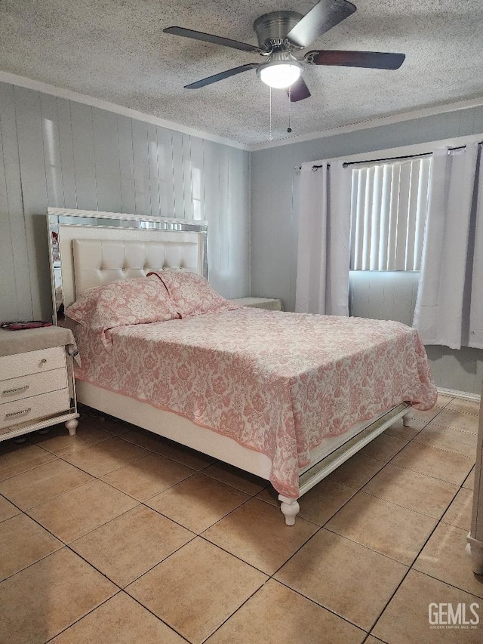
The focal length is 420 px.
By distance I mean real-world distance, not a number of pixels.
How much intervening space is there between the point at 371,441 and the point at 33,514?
2.00 meters

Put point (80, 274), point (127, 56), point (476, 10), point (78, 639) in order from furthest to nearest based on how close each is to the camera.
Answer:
1. point (80, 274)
2. point (127, 56)
3. point (476, 10)
4. point (78, 639)

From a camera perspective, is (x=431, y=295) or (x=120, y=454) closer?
(x=120, y=454)

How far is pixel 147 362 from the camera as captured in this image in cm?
254

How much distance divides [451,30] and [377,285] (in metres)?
2.18

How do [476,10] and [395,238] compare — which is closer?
[476,10]

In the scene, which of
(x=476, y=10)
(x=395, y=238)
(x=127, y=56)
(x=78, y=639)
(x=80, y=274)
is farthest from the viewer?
(x=395, y=238)

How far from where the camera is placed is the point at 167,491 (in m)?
2.24

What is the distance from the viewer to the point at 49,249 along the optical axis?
3064 millimetres

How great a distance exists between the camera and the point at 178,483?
232 centimetres

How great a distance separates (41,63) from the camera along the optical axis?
2.68m

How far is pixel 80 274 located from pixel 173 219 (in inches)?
42.5

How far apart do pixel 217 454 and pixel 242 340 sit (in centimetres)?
64

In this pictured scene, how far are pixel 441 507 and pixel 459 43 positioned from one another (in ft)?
8.41

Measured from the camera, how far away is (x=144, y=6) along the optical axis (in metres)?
2.06

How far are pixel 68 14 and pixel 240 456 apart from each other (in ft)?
7.83

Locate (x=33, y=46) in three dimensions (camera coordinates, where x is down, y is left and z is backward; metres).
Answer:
(-1.61, 1.21, -2.45)

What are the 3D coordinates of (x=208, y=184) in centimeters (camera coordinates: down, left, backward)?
(-144, 34, -439)

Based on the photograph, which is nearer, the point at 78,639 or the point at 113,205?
the point at 78,639

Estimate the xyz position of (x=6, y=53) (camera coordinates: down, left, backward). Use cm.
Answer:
(-162, 142, -254)

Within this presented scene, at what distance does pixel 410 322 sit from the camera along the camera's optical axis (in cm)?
389

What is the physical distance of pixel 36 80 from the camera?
295cm

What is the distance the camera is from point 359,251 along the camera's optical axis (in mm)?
4102
